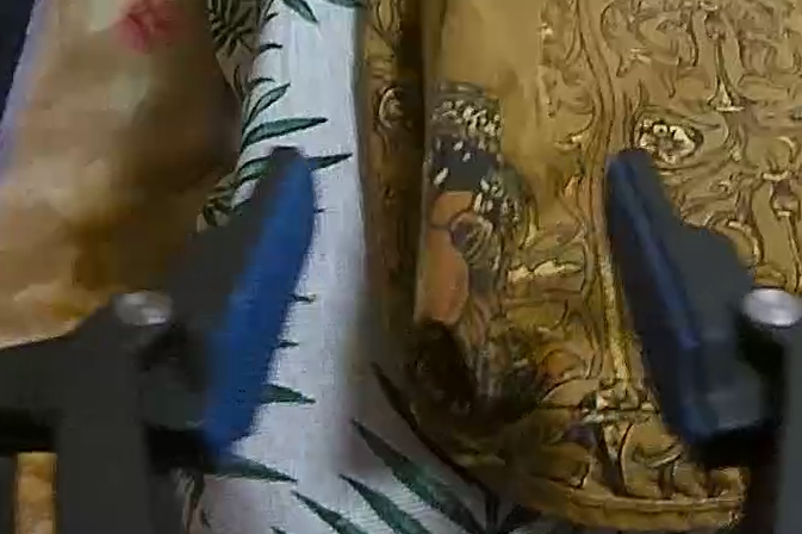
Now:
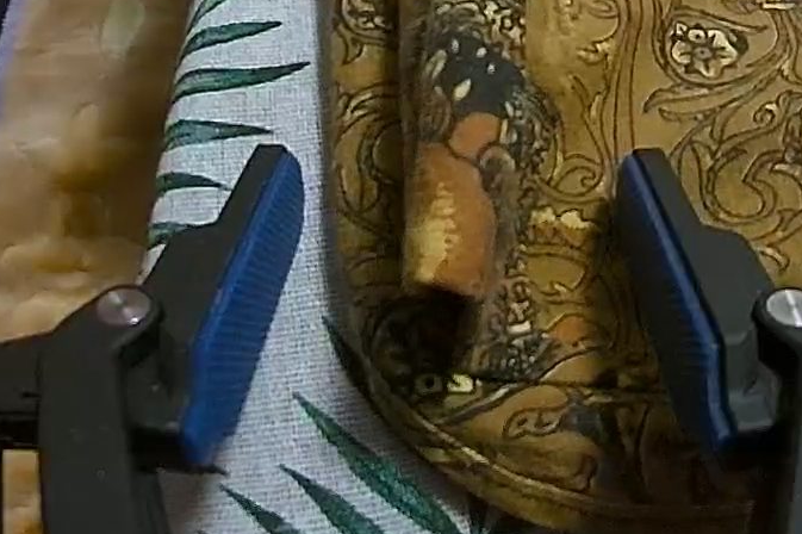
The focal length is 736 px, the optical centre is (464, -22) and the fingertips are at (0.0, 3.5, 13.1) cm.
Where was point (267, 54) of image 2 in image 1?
[315, 145]
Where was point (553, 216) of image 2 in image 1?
[527, 272]
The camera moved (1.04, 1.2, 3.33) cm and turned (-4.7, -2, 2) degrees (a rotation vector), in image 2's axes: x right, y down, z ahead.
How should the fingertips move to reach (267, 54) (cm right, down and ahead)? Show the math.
In image 1: (315, 145)
Lens distortion: small
Corrected for the turn = (315, 145) rotated by (4.7, 2, -2) degrees = (348, 86)
Parallax in x = 348 − 267 = 81 px
Pixels from centre = 348 − 464 = -116 px
Depth = (focal length × move right − pixels from centre × move ahead) ÷ parallax = (736 × 1.04 − (-116) × 3.33) ÷ 81 = (765.44 − (-386.28)) ÷ 81 = 1151.72 ÷ 81 = 14.2 cm
Right of the camera = (x − centre x) × depth ÷ focal length = (267 − 464) × 14.2 ÷ 736 = -3.8 cm
Down from the camera = (y − centre y) × depth ÷ focal length = (54 − (-22)) × 14.2 ÷ 736 = 1.5 cm
Offset = (right, down, depth) − fingertips = (-3.8, 1.5, 14.2) − (0.0, 3.5, 13.1) = (-3.8, -2.0, 1.1) cm
Between the fingers? no
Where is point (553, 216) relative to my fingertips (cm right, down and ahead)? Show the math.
In image 1: (527, 272)
Lens distortion: too large to triangulate
Depth by eye ≈ 11.0 cm
Right of the camera ≈ 1.4 cm
Down from the camera ≈ 3.7 cm
Offset = (right, down, depth) − fingertips = (1.4, 3.7, 11.0) − (0.0, 3.5, 13.1) = (1.4, 0.2, -2.1) cm
Between the fingers? yes
